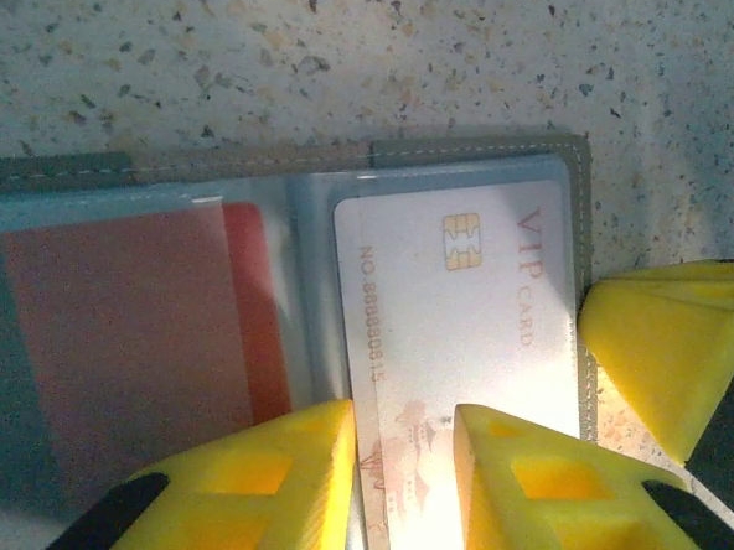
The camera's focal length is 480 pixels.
Tapping the card holder located at (175, 317) on its right edge sends it which way, toward the centre or away from the centre of the image? away from the centre
Which vertical edge of the frame is not the closest one to the card holder located at (175, 317), left or right? right
